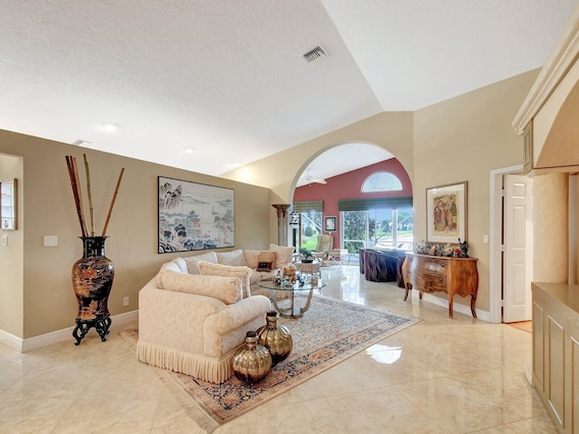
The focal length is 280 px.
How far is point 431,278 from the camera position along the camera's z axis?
4.15 metres

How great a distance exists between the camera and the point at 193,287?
2.66 m

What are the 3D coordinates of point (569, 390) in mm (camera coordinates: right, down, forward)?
(1600, 992, 1553)

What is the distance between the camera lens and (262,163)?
23.4 feet

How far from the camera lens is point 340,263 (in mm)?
9458

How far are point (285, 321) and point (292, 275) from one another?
0.64m

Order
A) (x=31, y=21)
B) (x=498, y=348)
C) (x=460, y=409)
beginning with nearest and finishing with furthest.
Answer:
(x=460, y=409) < (x=31, y=21) < (x=498, y=348)

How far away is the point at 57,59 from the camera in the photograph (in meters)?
2.86

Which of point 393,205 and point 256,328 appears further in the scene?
point 393,205

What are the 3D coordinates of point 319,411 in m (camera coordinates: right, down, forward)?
(0.22, 1.39, 1.98)

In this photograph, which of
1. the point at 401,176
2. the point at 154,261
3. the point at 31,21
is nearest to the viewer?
the point at 31,21

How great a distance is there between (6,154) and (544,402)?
5.21 metres

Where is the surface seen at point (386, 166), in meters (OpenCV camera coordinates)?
(3.28, -1.70, 9.24)

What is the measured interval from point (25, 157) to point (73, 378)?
231cm

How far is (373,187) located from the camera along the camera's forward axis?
960 centimetres

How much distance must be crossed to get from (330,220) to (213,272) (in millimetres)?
7929

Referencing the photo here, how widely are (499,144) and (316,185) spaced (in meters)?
7.48

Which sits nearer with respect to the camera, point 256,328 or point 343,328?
point 256,328

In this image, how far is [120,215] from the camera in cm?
382

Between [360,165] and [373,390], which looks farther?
[360,165]

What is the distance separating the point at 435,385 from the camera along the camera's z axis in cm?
229

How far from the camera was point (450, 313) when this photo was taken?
13.0 ft

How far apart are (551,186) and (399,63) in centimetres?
236
